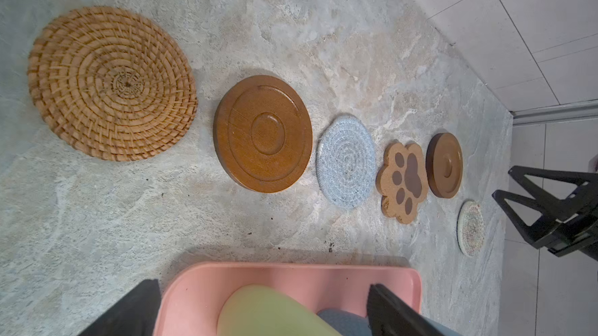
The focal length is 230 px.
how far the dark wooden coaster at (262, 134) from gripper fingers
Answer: 15.4 centimeters
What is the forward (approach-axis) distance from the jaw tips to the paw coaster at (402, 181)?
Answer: 23.3 centimeters
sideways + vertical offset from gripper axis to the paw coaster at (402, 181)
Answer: 21.4 centimeters to the right, then 9.5 centimeters down
